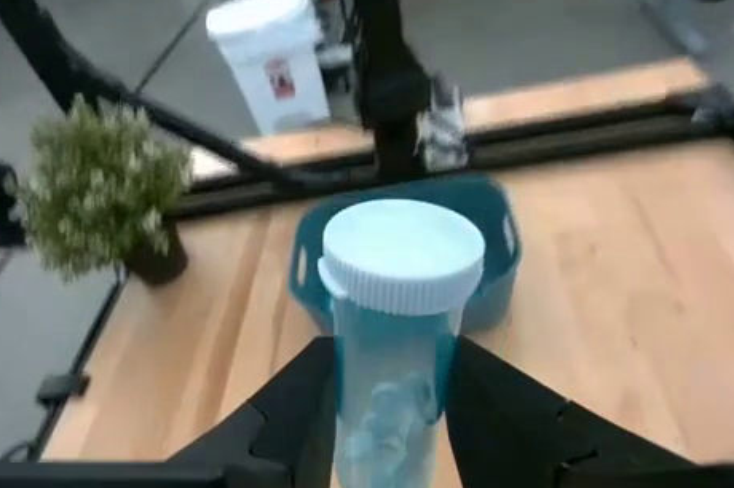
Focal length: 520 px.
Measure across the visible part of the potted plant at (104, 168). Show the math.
True span: about 17.1 cm
Edges: (99, 268), (108, 106)
Apparent span = sqrt((108 - 99)^2 + (268 - 106)^2) = 162 px
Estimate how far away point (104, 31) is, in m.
3.928
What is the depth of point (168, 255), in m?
0.610
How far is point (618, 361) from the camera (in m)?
0.417
